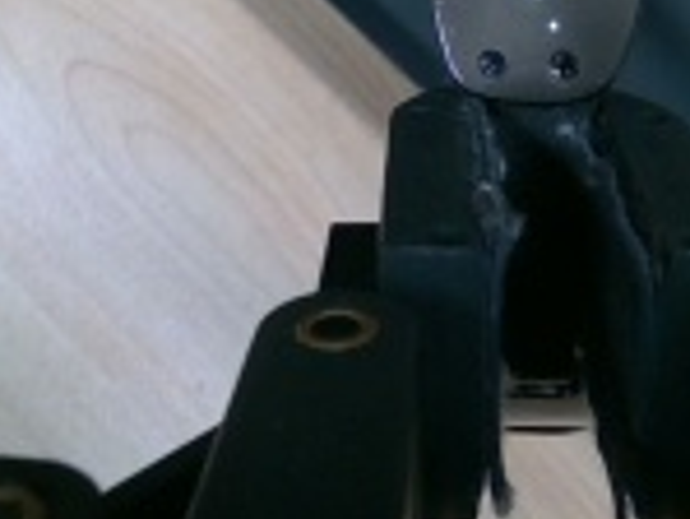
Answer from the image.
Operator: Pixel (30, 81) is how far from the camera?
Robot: Maybe 25.3 cm.
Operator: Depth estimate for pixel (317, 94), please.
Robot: About 24.8 cm from the camera.
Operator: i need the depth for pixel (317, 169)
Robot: Roughly 24.9 cm from the viewpoint.
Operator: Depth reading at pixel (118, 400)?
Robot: Maybe 25.7 cm.
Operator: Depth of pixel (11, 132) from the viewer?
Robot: I'd estimate 25.5 cm.
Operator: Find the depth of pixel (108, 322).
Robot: The depth is 25.6 cm.
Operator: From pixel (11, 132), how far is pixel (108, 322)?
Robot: 5.3 cm or so.
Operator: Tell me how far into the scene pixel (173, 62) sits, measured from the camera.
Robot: 25.0 cm, roughly.
